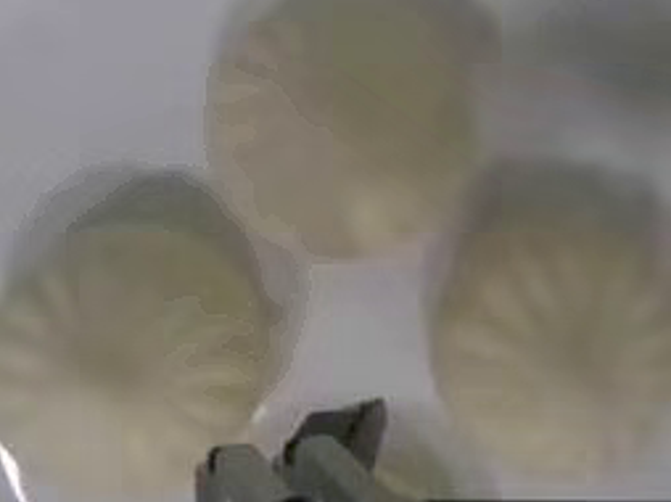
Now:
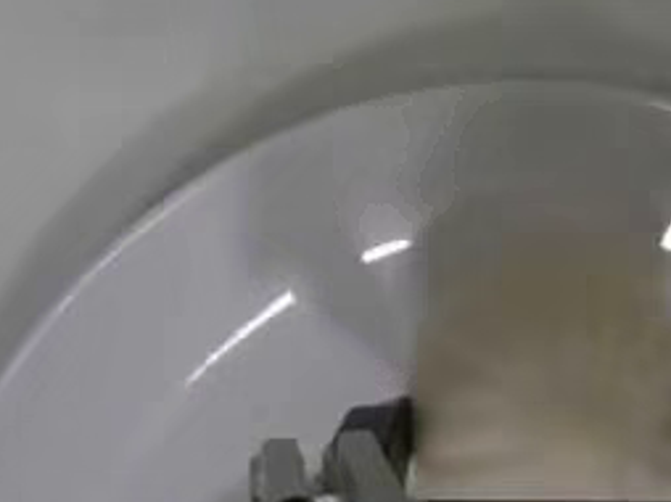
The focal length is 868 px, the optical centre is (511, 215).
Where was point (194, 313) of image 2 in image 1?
[34, 12]
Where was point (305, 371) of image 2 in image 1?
[137, 80]
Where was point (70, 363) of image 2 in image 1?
out of view
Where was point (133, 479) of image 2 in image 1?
out of view
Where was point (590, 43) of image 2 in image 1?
out of view
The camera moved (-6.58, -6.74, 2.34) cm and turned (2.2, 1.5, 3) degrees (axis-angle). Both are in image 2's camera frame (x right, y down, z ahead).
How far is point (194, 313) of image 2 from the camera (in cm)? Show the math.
Match in image 1: (34, 12)
Lens distortion: small
With the camera's turn undone = (34, 12) rotated by (-2.2, -1.5, -3) degrees = (-1, 70)
Disparity in y = 70 − 313 = -243 px
Pixels from centre = 70 − 215 = -145 px
Depth = (focal length × move down − pixels from centre × move ahead) / disparity = (868 × (-6.74) − (-145) × 2.34) / (-243) = (-5850.32 − (-339.3)) / (-243) = -5511.02 / (-243) = 22.7 cm
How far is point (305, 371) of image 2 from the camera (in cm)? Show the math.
Match in image 1: (137, 80)
Lens distortion: small
With the camera's turn undone = (137, 80) rotated by (-2.2, -1.5, -3) degrees = (106, 133)
Disparity in y = 133 − 371 = -238 px
Pixels from centre = 133 − 215 = -82 px
Depth = (focal length × move down − pixels from centre × move ahead) / disparity = (868 × (-6.74) − (-82) × 2.34) / (-238) = (-5850.32 − (-191.88)) / (-238) = -5658.44 / (-238) = 23.8 cm
